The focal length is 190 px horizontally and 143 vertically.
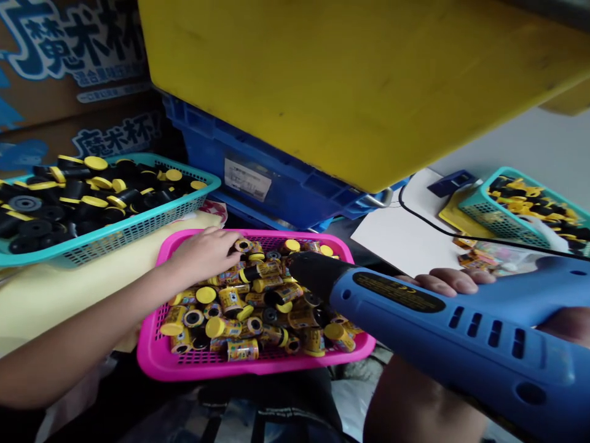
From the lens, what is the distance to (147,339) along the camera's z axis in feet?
0.709

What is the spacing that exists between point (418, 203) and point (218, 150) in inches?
27.44

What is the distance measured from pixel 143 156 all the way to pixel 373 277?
1.764ft

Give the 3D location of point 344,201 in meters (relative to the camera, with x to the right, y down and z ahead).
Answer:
(0.067, -0.039, 0.306)

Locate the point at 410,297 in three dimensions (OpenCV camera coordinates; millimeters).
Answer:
(84, 76, 168)

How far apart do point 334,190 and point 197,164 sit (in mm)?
317

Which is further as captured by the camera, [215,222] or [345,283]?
[215,222]

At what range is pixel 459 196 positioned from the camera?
31.11 inches

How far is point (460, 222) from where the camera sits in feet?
2.453

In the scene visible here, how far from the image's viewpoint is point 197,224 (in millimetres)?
405

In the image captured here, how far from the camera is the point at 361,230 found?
1509mm

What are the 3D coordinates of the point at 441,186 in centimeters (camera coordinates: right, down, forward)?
(48.2, -15.9, 79.3)

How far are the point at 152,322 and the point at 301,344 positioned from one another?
0.228 m

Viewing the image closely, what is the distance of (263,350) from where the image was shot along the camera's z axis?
0.291m

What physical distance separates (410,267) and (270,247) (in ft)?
4.719

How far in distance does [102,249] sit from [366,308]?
0.354 metres

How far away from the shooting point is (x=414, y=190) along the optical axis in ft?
2.643

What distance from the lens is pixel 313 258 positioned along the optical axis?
0.800 feet

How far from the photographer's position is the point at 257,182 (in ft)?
1.217
